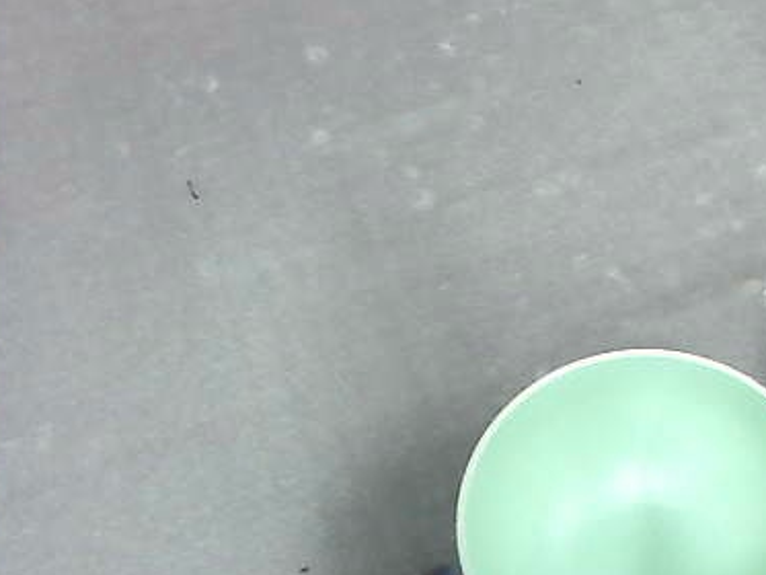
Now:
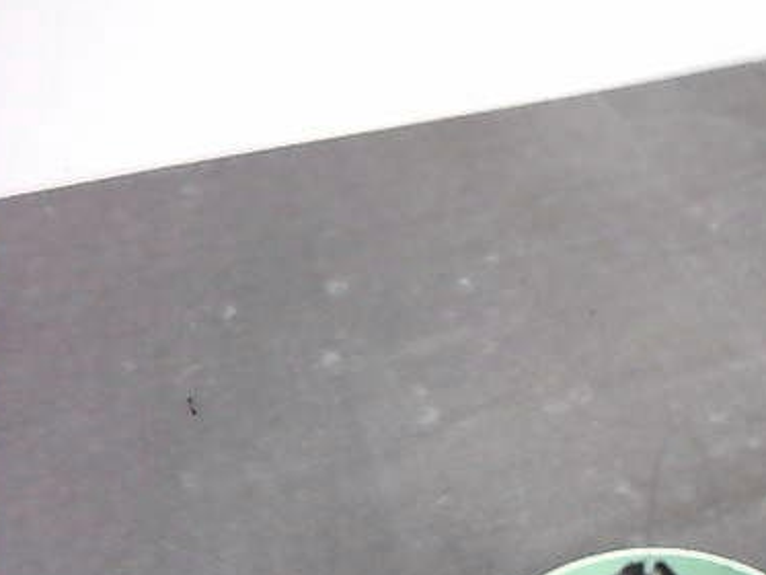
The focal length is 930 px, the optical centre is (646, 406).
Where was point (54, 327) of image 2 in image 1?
[40, 104]
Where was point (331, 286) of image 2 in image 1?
[311, 53]
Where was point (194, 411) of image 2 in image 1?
[195, 195]
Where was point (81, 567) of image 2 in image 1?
[119, 355]
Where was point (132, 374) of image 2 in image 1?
[127, 156]
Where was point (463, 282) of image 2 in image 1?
[445, 47]
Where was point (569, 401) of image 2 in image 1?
[560, 183]
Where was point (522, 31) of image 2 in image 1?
out of view
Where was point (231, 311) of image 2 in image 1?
[213, 83]
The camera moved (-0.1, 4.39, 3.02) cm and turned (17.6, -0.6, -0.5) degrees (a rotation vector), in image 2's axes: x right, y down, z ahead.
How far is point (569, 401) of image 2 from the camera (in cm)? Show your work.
Same point in image 1: (560, 183)
Lens distortion: small
Without the rotation = (560, 183) rotated by (-17.6, 0.6, 0.5) degrees = (573, 472)
Disparity in y = 472 - 401 = 71 px
Pixels from centre = 472 - 406 = 66 px
Depth = (focal length · move down - pixels from centre · move ahead) / disparity = (930 · 4.39 - 66 · 3.02) / 71 = (4082.7 - 199.32) / 71 = 3883.38 / 71 = 54.7 cm
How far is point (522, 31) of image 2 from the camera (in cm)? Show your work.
Same point in image 1: out of view, so can't triangulate
Estimated depth ≈ 78.3 cm
